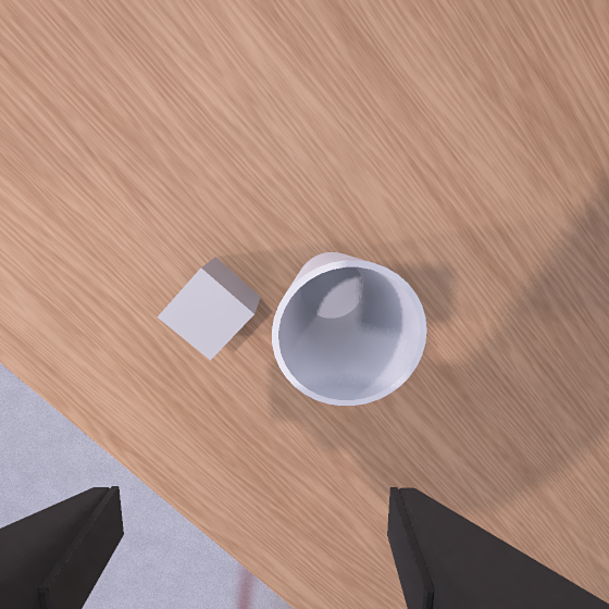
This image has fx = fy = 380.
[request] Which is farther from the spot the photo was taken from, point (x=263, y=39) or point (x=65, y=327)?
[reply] point (x=65, y=327)
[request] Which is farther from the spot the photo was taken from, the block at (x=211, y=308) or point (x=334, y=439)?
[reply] point (x=334, y=439)
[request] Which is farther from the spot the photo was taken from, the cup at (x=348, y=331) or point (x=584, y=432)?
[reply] point (x=584, y=432)
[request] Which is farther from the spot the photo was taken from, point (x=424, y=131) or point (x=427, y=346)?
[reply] point (x=427, y=346)
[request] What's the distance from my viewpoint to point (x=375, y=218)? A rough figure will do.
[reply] 255 millimetres
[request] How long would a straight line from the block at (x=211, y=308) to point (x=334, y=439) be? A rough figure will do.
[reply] 150 millimetres
